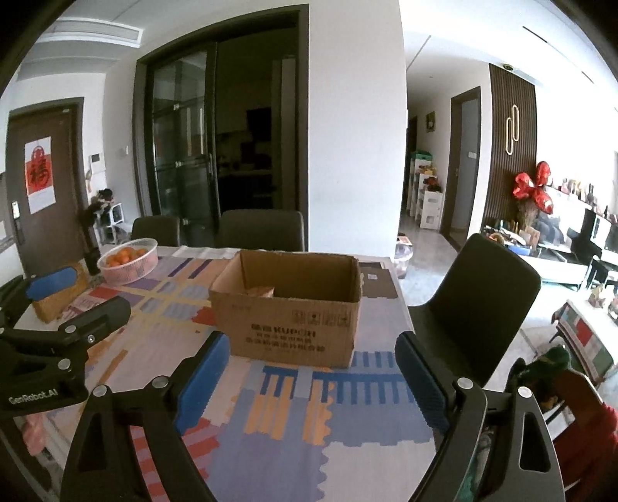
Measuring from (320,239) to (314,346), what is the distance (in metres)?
1.261

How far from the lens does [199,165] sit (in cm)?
158.1

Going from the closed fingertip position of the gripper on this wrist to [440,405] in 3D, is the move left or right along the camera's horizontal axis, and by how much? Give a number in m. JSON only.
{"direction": "right", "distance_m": 0.045}

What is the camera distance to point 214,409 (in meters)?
0.299

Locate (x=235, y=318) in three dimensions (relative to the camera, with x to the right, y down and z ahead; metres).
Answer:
(-0.121, 0.082, 0.353)

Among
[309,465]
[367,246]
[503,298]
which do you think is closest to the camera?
[309,465]

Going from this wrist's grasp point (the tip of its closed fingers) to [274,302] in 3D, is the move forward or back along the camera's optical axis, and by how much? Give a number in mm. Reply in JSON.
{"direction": "forward", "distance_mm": 196}

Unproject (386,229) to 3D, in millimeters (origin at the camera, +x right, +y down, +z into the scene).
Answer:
(483, -235, 1489)

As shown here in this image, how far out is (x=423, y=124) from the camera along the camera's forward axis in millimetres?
3557

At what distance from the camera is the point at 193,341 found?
16.86 inches

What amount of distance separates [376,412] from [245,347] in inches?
9.55

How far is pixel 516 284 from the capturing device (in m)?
0.480

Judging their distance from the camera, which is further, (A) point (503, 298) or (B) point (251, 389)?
(A) point (503, 298)

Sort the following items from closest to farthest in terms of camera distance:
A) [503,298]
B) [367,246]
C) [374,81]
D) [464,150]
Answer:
[503,298] < [374,81] < [367,246] < [464,150]

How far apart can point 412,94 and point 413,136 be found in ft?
3.053

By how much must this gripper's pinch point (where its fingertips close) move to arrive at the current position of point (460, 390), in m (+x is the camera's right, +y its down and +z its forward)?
(0.054, 0.010, -0.062)

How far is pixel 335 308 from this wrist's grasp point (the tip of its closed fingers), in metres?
0.191

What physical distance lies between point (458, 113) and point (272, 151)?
2806 mm

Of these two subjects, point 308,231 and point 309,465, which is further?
point 308,231

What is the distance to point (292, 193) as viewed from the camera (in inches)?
64.01

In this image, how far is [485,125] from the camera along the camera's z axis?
5.409 ft

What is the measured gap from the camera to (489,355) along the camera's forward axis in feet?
1.682

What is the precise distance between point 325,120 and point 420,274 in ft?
5.412

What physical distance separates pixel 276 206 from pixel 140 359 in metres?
1.555

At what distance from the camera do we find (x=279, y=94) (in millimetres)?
1354

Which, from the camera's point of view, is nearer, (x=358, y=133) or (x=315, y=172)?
(x=358, y=133)

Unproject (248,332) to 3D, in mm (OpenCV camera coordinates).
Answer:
(-103, 108, 365)
